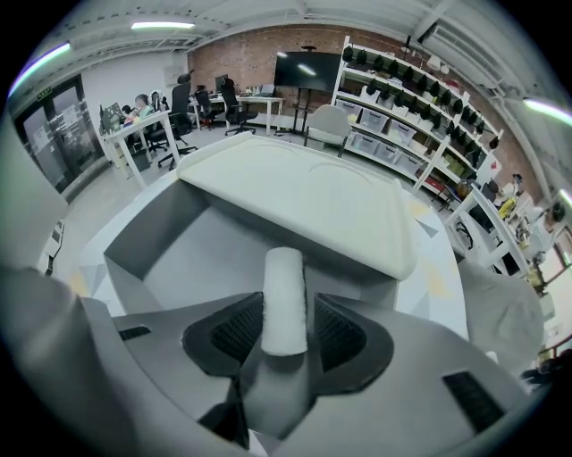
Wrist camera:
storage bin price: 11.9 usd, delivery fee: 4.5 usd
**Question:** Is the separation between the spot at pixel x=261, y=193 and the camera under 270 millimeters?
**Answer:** Yes

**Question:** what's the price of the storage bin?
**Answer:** the storage bin costs 11.9 usd.

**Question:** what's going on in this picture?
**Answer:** a gripper is holding a pale, rounded object over an open container on a table, with a busy workspace of desks, chairs and shelves behind it.

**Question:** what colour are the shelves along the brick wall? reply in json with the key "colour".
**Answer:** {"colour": "white"}

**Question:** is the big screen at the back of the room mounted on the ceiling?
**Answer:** no, it's on a floor stand.

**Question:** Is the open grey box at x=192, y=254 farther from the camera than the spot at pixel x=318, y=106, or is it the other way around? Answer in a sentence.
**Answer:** I think the spot at pixel x=318, y=106.

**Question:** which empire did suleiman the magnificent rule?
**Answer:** he ruled the ottoman empire.

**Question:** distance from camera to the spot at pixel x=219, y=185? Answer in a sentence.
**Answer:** It's roughly 113 millimeters from the lens.

